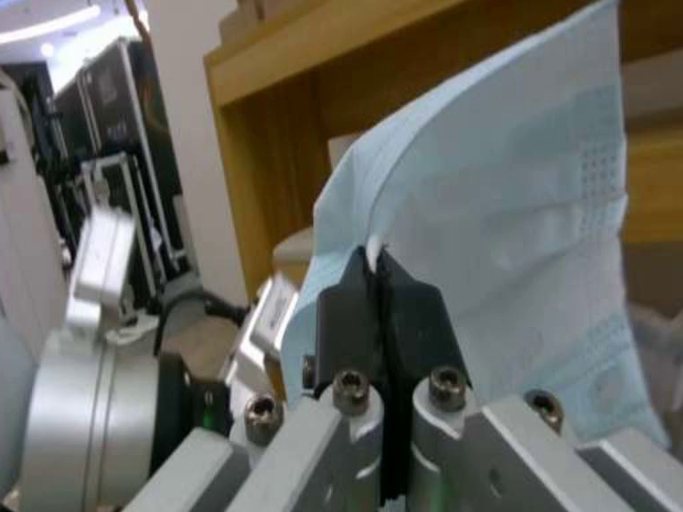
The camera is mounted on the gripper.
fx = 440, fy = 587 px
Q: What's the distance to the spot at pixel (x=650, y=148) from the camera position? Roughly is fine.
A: 548mm
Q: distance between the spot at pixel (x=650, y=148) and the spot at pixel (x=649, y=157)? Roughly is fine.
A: 11mm
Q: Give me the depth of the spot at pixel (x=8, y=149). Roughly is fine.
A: 2065mm
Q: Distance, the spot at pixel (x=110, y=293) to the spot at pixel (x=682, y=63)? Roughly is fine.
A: 1088mm
